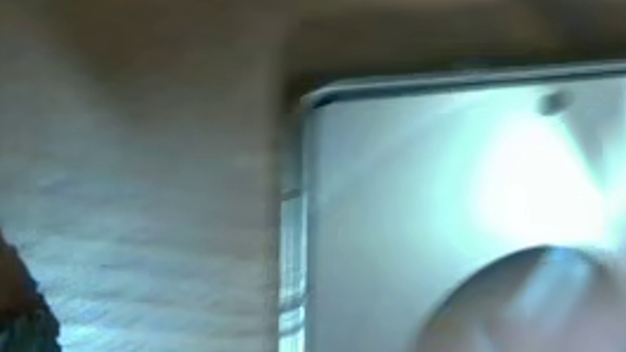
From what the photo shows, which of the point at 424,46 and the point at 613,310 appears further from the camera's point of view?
the point at 613,310

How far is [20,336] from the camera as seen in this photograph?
9.8 centimetres

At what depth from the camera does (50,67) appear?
9.1 centimetres

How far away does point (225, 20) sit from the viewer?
9.6 centimetres

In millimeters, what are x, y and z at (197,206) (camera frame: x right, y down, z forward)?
(-15, 4, 105)

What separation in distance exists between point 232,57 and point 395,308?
0.043 metres

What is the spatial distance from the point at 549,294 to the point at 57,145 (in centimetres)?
7.7

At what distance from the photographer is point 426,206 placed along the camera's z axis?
0.107 m

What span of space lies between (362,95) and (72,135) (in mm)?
36

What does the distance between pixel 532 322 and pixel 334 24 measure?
59 millimetres

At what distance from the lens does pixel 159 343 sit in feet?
0.365

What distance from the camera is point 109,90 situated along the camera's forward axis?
0.095 meters

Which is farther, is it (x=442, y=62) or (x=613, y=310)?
(x=613, y=310)

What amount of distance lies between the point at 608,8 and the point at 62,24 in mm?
81

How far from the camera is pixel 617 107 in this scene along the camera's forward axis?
0.112m

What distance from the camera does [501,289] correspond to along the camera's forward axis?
0.119 m

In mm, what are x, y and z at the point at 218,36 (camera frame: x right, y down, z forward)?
(-12, -18, 97)

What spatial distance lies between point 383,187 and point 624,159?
0.135ft

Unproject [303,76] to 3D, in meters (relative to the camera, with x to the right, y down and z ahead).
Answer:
(-0.001, -0.013, 0.103)

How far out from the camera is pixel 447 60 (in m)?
0.110
